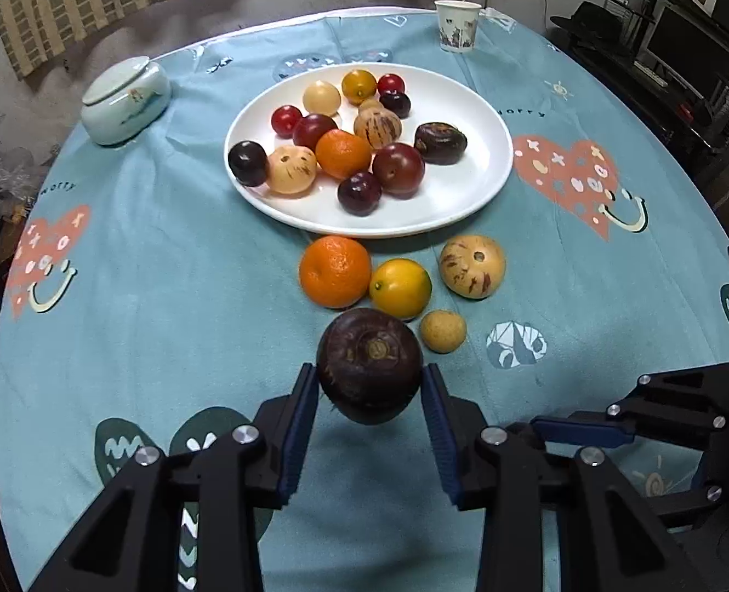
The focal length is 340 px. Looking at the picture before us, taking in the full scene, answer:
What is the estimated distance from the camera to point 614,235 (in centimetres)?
25.1

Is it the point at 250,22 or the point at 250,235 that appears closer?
the point at 250,235

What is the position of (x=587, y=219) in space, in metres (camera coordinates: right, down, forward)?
(0.208, -0.070, 0.258)

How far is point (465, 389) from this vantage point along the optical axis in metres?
0.197

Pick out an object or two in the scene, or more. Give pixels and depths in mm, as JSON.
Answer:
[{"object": "large dark purple fruit", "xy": [369, 363], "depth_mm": 116}, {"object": "paper cup", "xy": [457, 24], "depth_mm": 360}, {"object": "striped pale melon", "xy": [473, 265], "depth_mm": 205}, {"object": "lidded ceramic jar", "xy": [125, 95], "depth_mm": 275}, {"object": "white plate", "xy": [467, 190], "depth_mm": 256}, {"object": "yellow fruit", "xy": [400, 289], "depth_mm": 194}]

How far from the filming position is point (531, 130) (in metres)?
0.308

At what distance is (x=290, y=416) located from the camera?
89mm

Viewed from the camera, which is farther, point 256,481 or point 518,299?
point 518,299

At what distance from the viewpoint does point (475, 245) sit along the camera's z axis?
0.211 m

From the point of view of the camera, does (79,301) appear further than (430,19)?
No

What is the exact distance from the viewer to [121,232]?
0.251 m

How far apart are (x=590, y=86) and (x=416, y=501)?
22.79 inches

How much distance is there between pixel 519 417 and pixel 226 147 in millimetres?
304

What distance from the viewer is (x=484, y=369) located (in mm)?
203

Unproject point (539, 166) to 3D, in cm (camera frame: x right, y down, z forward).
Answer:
(17.2, -12.6, 28.2)

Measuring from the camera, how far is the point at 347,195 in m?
0.233

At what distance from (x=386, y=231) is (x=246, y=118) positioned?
7.68 inches

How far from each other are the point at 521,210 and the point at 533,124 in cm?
14.7
